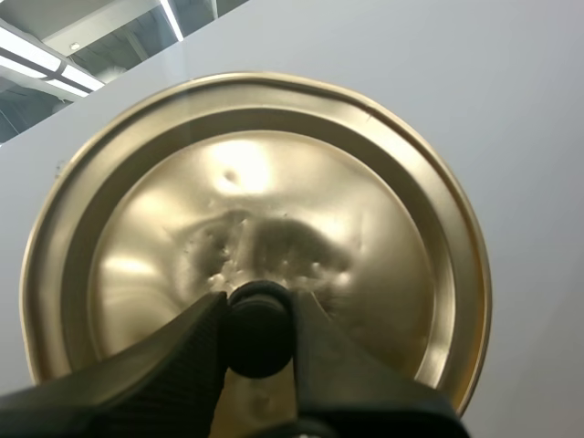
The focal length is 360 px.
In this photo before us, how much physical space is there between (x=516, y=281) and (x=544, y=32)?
0.944ft

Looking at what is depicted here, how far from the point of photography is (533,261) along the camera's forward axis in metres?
0.42

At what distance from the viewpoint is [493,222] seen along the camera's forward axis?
0.41 meters

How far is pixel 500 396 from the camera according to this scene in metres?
0.46

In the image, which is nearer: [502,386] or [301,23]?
[301,23]

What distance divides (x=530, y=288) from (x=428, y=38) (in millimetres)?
321

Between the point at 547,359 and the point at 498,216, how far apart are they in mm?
212

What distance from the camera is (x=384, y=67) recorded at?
392 millimetres

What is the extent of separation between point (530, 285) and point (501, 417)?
0.605 ft

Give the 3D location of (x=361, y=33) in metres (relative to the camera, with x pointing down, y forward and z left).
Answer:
(-0.205, 0.390, -0.070)

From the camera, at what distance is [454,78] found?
396 mm

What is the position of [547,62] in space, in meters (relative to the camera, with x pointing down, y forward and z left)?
(-0.175, 0.396, -0.281)

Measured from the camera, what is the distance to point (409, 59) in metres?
0.39

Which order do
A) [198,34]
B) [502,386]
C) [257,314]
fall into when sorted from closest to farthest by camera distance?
[257,314] → [198,34] → [502,386]

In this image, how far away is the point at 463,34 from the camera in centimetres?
39.3

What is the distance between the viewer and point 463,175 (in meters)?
0.41

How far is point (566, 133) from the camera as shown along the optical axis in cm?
40.5

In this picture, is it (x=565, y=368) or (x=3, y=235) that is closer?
(x=3, y=235)

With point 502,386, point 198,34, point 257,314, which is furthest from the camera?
point 502,386

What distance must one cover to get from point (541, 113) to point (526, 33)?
0.09 metres

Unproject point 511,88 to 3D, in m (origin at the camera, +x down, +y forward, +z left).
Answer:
(-0.146, 0.396, -0.240)

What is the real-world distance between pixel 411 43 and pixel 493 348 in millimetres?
381
